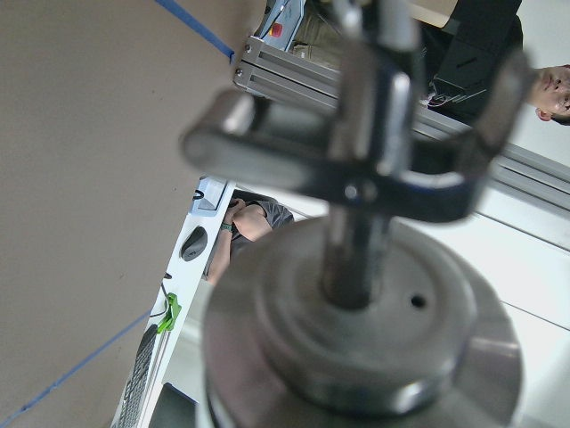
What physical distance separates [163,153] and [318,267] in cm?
37.1

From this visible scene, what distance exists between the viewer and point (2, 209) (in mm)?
264

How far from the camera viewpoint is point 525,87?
0.396ft

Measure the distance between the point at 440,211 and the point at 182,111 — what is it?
15.81 inches

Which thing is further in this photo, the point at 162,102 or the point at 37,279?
the point at 162,102

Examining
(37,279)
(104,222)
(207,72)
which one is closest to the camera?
(37,279)

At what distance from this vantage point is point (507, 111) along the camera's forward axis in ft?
0.393

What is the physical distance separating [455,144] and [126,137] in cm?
32.2

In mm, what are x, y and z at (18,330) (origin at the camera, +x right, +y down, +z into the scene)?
(-219, 96, 335)

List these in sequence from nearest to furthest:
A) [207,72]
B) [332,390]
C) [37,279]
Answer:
1. [332,390]
2. [37,279]
3. [207,72]

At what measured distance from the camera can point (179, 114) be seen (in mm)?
457

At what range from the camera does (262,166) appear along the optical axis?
109 mm

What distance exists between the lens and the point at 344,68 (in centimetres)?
9.7

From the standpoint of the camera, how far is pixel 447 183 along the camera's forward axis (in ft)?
0.353

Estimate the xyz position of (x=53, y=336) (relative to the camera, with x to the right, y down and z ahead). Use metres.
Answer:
(-0.223, 0.119, 0.395)

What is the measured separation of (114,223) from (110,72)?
16.4 cm

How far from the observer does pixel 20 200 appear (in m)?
0.277

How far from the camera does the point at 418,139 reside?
4.58 inches

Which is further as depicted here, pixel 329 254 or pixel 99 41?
pixel 99 41

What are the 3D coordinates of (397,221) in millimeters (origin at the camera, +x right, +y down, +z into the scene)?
(39, 3, 143)

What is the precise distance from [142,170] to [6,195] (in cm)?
17.4

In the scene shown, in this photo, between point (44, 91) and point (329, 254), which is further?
point (44, 91)

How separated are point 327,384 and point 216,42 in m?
0.445
